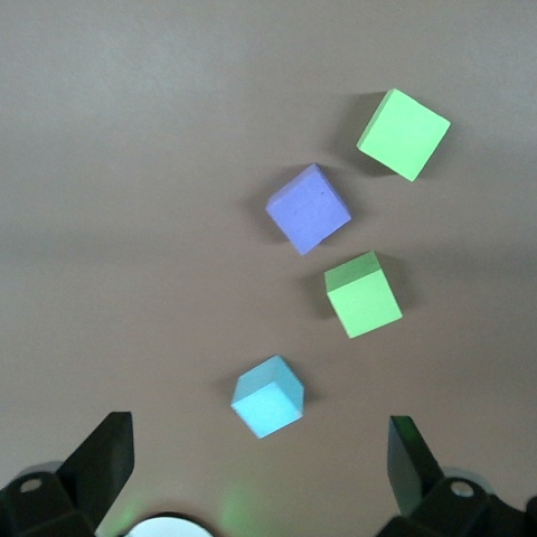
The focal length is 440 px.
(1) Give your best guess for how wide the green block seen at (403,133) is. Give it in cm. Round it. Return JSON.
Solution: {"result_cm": 6}
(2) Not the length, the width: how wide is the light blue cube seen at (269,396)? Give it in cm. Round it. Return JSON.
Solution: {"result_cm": 9}
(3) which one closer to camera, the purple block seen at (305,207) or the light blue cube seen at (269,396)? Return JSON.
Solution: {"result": "purple block"}
